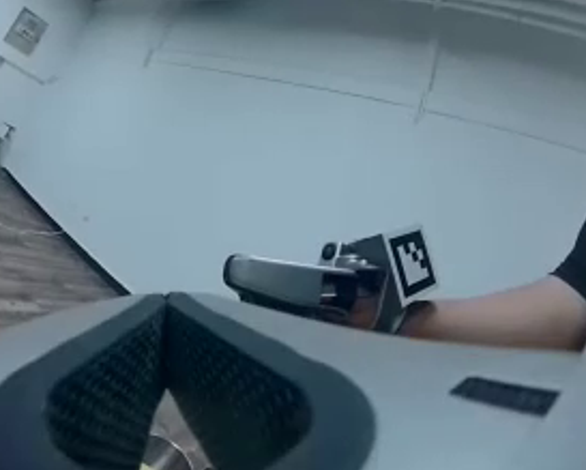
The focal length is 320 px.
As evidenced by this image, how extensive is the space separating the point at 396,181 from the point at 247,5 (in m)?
2.21

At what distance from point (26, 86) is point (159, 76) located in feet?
7.97

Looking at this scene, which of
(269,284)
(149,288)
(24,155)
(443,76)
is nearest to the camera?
(269,284)

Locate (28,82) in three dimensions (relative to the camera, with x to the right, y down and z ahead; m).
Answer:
(-3.677, -2.003, 3.190)

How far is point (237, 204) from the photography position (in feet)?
8.28

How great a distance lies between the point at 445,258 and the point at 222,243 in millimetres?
1516

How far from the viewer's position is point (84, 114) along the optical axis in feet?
10.12

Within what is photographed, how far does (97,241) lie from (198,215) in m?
1.13

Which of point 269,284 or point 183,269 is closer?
point 269,284

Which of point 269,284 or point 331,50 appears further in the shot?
point 331,50

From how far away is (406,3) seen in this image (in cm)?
234.5

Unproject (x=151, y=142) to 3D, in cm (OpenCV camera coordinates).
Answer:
(-131.2, -83.7, 278.3)

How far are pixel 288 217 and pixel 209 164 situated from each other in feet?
2.67

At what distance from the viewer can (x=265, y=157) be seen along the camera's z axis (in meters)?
2.51

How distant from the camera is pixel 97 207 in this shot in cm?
284.5

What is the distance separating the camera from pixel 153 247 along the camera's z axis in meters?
2.64

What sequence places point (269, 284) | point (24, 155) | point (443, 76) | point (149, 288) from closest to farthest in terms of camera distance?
1. point (269, 284)
2. point (443, 76)
3. point (149, 288)
4. point (24, 155)

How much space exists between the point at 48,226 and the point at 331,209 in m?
2.88

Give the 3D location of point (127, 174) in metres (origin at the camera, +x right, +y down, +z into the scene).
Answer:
(-1.554, -0.519, 2.806)

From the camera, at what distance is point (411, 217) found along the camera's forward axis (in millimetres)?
2241

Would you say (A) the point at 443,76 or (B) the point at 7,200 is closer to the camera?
(A) the point at 443,76

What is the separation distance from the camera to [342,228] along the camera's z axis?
233.4 cm

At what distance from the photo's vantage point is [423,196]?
2.23 meters
